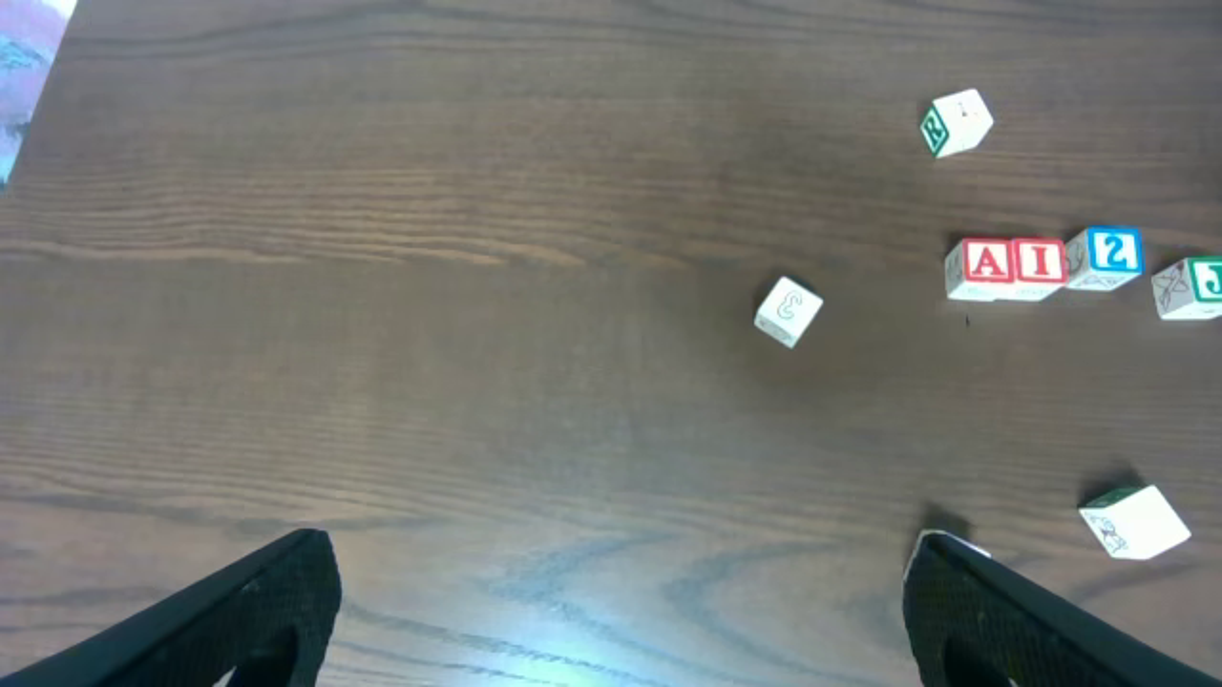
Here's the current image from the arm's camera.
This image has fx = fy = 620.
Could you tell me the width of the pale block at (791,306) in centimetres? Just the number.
3
